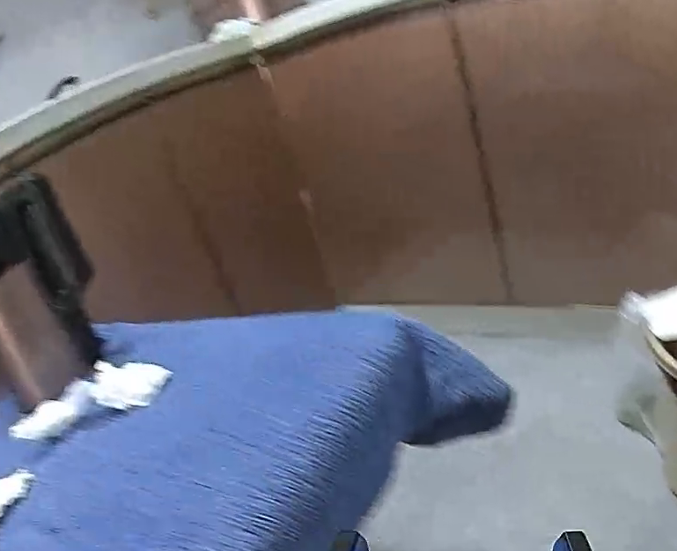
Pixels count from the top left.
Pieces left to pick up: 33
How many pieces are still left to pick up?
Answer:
33 pieces
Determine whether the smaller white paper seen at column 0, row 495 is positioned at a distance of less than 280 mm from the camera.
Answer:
no
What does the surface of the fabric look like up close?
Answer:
It has a ribbed, crinkled texture with many fine lines.
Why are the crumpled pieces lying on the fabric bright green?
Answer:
They're actually white.
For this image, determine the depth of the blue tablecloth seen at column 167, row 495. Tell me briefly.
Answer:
Approximately 335 mm.
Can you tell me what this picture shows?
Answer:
A tilted, slightly blurry view shows a blue fabric-covered surface with crumpled white pieces and a dark object on it, in front of a curved brown panelled partition and a grey floor.
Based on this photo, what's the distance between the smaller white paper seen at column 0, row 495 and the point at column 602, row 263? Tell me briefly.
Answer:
Just about 1002 mm.
